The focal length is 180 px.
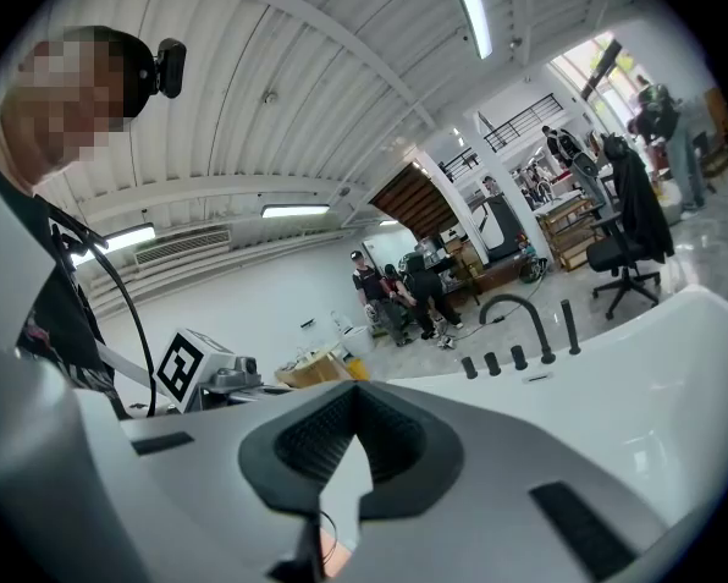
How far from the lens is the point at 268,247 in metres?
2.717

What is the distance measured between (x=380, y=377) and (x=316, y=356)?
848 millimetres

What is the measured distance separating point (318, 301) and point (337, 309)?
1.459 feet

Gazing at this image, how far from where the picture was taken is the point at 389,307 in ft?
9.349

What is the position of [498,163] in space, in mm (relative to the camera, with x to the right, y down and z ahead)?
(1880, -1750, 1925)

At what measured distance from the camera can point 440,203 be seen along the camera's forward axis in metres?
3.621

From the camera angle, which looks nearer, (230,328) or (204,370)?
(204,370)

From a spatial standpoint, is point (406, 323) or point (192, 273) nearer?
point (192, 273)

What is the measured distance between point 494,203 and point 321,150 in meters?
2.659

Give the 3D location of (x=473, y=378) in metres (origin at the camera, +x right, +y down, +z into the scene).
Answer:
(0.423, 0.332, 0.619)

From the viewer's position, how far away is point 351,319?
12.336ft

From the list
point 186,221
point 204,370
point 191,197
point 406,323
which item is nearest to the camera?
point 204,370

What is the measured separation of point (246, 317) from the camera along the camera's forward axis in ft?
8.275

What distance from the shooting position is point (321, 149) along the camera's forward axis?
1884mm

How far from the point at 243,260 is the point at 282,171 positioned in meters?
1.591

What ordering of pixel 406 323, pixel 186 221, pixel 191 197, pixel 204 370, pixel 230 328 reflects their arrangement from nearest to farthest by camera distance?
pixel 204 370 < pixel 191 197 < pixel 186 221 < pixel 230 328 < pixel 406 323

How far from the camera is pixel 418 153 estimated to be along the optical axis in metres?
2.582

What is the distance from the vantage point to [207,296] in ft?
7.269

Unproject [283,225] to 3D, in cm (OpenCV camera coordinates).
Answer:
(-141.5, -118.0, 299.4)

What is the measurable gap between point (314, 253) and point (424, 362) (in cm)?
299.4

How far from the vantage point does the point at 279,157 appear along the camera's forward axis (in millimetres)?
1639

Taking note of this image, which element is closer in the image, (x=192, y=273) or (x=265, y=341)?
(x=192, y=273)

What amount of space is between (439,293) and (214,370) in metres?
2.240
